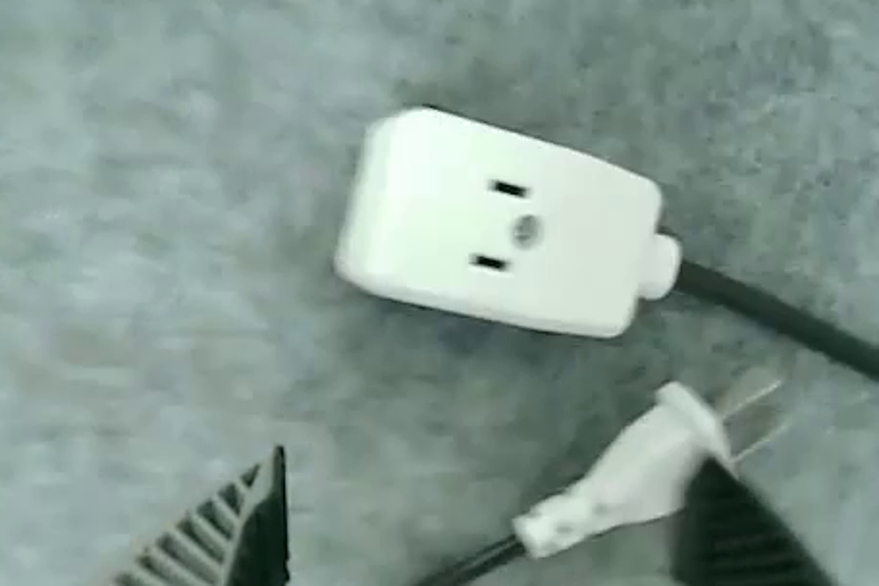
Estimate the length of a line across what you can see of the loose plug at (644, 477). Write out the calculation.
True size ≈ 5.4 cm
Endpoints: (568, 546), (765, 370)
Size in the image = √((765 − 568)² + (546 − 370)²) = 264 px
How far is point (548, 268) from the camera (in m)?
0.145
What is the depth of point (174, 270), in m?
0.154
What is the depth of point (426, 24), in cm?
15.8
